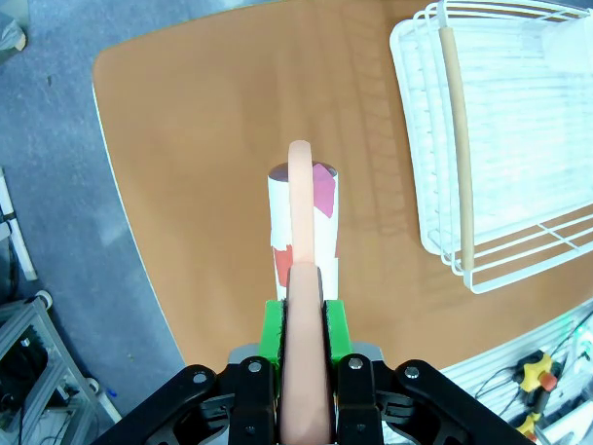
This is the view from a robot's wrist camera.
**Question:** Which is at less depth: the table near (204, 133) or the surface at (1, 243)? Tell me briefly.
**Answer:** The table near (204, 133), by the look of it.

**Question:** Which is at less depth: the surface at (367, 51) or the surface at (189, 300)? Tell me briefly.
**Answer:** The surface at (367, 51), by the look of it.

**Question:** Checking: how far is the surface at (583, 103) from my camera right now? Tell me briefly.
**Answer:** Roughly 0.438 metres from the viewpoint.

**Question:** Tell me the distance from the camera to the surface at (168, 227). Tell me briefly.
**Answer:** It's roughly 0.423 metres from the lens.

